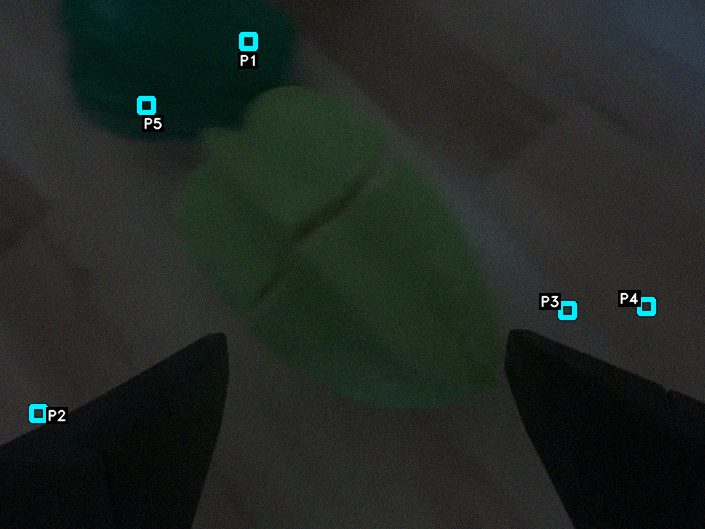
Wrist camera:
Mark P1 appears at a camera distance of 11.5 centimetres.
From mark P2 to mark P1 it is 12.2 centimetres.
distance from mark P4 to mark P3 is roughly 1.8 centimetres
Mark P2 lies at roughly 13.5 centimetres from the camera.
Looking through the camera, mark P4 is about 11.6 centimetres away.
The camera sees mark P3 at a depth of 11.8 centimetres.
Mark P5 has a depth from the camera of 11.4 centimetres.
